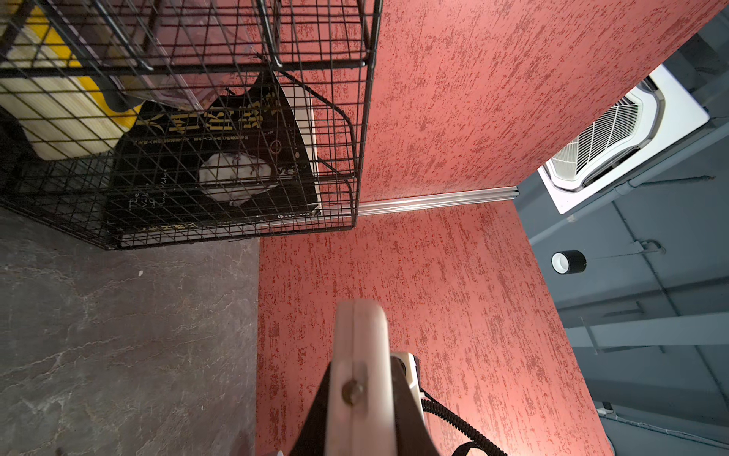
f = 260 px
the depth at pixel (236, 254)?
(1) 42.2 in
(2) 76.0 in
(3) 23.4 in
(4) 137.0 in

3

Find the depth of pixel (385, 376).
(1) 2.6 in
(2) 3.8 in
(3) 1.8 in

1

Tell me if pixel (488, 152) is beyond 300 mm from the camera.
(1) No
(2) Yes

2

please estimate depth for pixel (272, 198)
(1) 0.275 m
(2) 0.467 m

1

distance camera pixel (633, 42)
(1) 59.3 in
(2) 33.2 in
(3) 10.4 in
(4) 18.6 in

4

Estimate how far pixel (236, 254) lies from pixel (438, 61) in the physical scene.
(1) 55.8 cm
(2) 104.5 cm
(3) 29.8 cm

1

